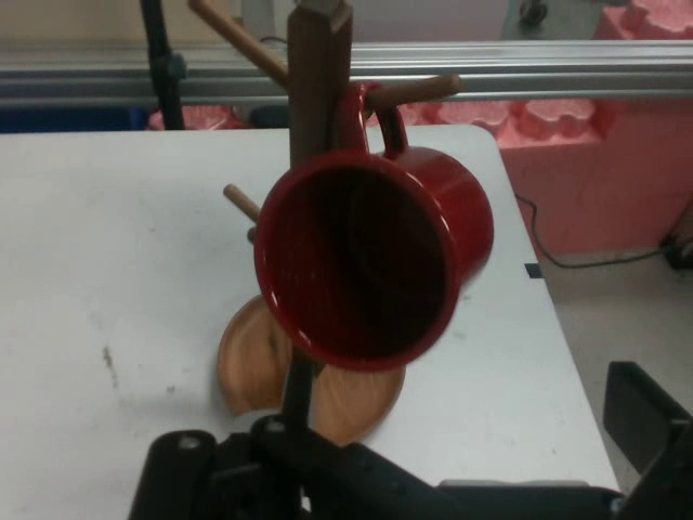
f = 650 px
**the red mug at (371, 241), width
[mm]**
95 millimeters

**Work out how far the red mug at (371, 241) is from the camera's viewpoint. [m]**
0.374 meters

